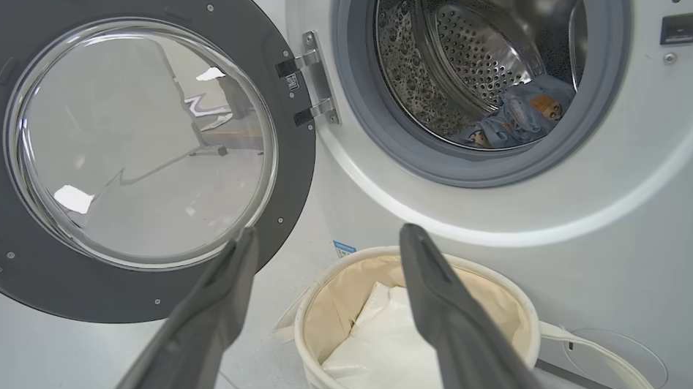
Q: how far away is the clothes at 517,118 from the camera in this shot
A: 0.529 m.
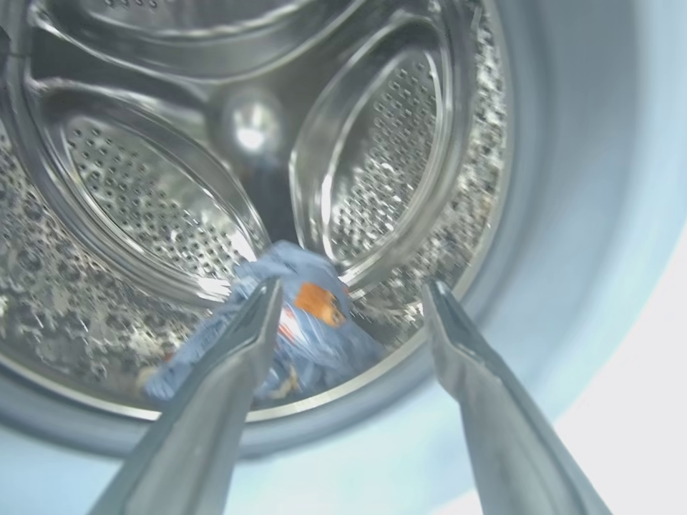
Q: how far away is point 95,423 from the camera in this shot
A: 0.223 m.
